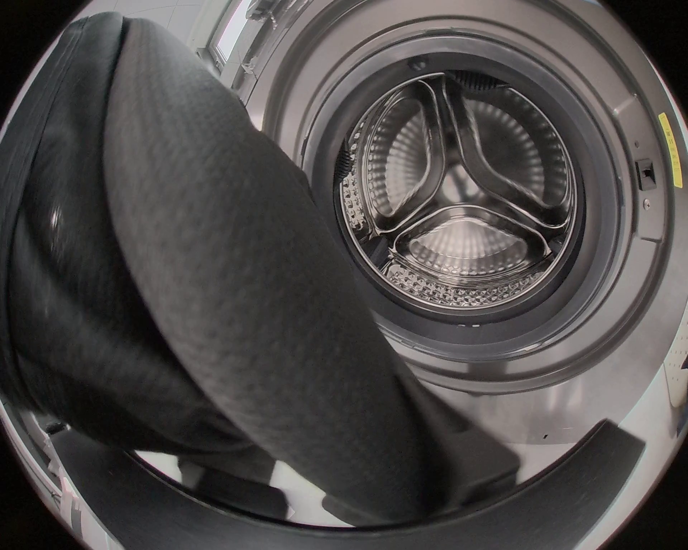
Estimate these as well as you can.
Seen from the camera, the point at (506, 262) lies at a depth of 33 centimeters.
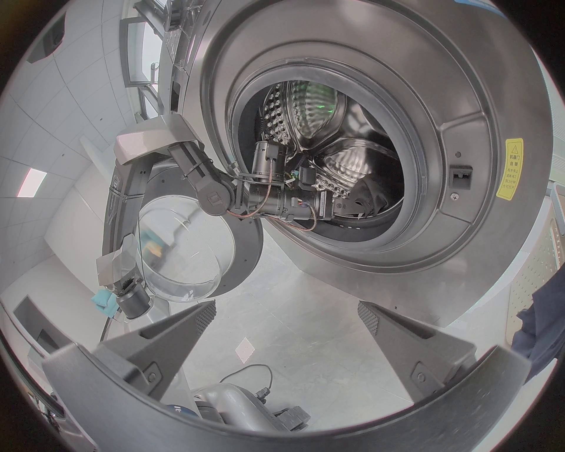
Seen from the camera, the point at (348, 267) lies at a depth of 33 centimeters.
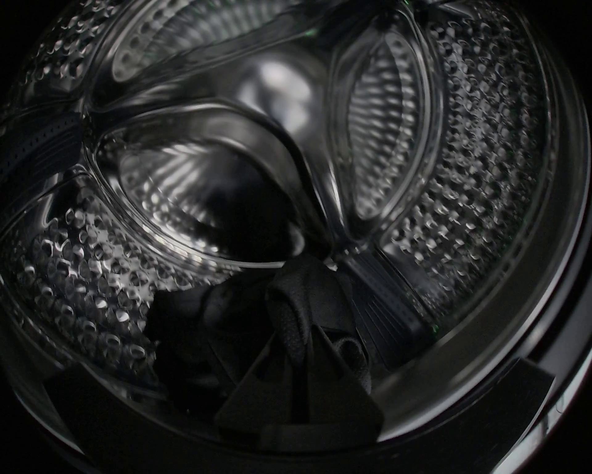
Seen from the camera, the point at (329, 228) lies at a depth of 23 centimeters.
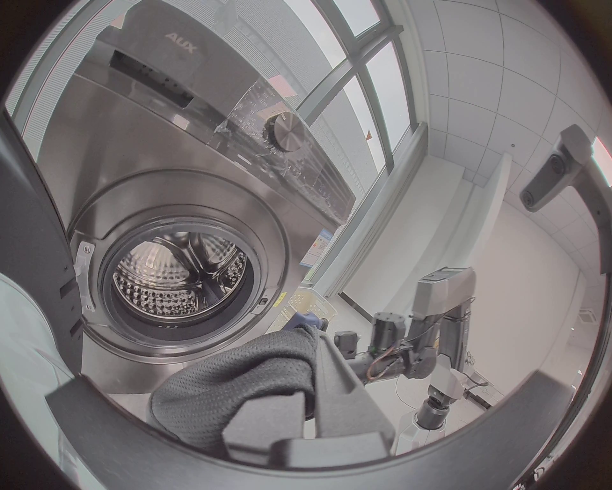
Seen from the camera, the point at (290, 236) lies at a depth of 35 centimeters.
